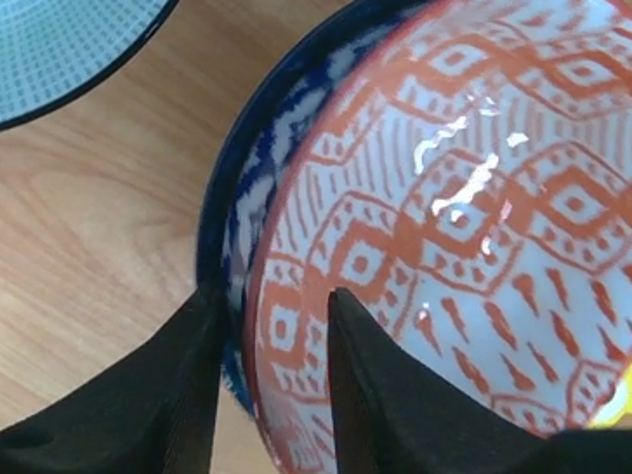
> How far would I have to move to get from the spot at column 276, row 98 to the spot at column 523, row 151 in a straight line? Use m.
0.072 m.
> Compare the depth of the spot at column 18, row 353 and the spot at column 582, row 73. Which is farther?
The spot at column 18, row 353.
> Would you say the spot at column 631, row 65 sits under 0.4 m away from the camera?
Yep.
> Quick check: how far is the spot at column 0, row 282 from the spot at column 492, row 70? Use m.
0.134 m.
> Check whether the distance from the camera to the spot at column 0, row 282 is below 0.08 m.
Nope.
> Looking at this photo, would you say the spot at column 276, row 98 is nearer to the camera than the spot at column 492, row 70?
Yep.
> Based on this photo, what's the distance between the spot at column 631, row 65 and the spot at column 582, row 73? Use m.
0.010 m.
